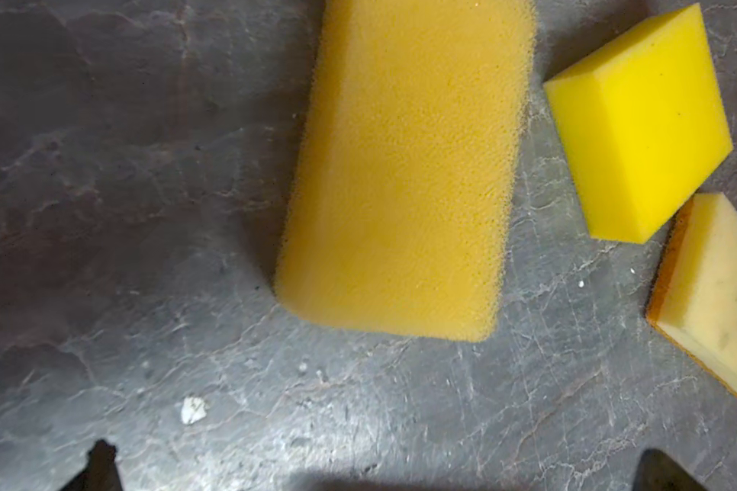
If this shot were displayed unmirrored, unlike a selfie preview, is the golden sponge seen at (405, 132) on the right or left of the bright yellow sponge seen at (638, 122)? -> left
From the camera's view, would pushing the golden sponge seen at (405, 132) on its right side make it slide toward the bright yellow sponge seen at (638, 122)? -> no
